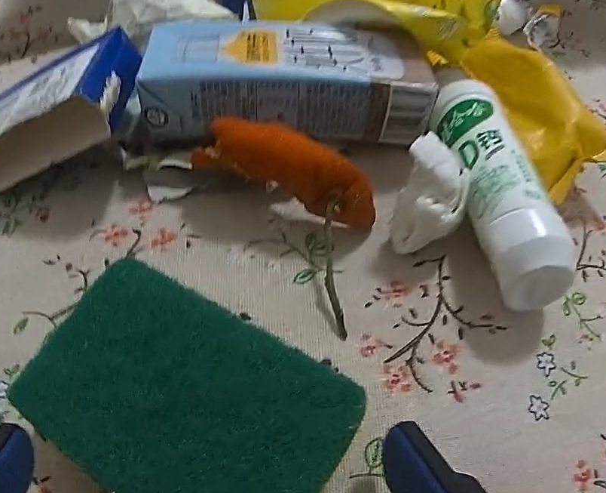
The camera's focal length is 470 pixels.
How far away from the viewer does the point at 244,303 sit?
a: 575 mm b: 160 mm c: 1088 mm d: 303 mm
b: 160 mm
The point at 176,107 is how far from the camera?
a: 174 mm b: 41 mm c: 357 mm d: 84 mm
a: 174 mm
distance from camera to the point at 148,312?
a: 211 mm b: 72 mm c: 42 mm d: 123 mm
d: 123 mm
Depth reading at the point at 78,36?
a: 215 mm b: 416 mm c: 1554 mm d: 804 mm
a: 215 mm
